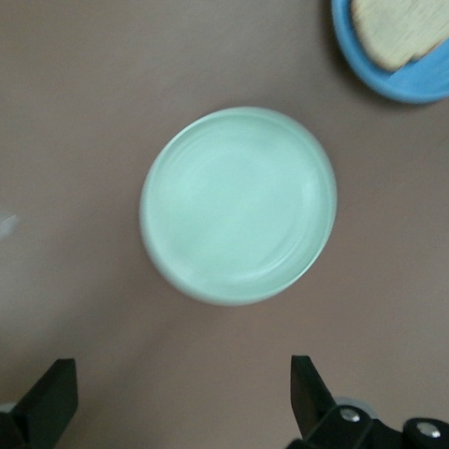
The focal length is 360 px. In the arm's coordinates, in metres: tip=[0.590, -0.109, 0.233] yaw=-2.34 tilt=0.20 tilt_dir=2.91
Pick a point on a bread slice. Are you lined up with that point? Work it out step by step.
Bread slice: pixel (398, 32)
Where the gripper would land: (176, 233)
Offset right in the picture ≈ 0.225 m
Offset up in the picture ≈ 0.196 m
Picture right, in the arm's axes = (cos(yaw), sin(yaw)) = (cos(-2.34), sin(-2.34)) = (-0.696, -0.718)
Picture up, in the arm's axes = (-sin(yaw), cos(yaw)) = (0.718, -0.696)
Move = offset right × picture right + offset up × picture up = 0.225 × (-0.696, -0.718) + 0.196 × (0.718, -0.696) = (-0.016, -0.298) m
New position = tip + move = (0.590, -0.109) + (-0.016, -0.298) = (0.574, -0.407) m
Distance to move = √((-0.016)² + (-0.298)²) = 0.298 m
Lined up (within 0.02 m)? 0.298 ≥ 0.02, so no
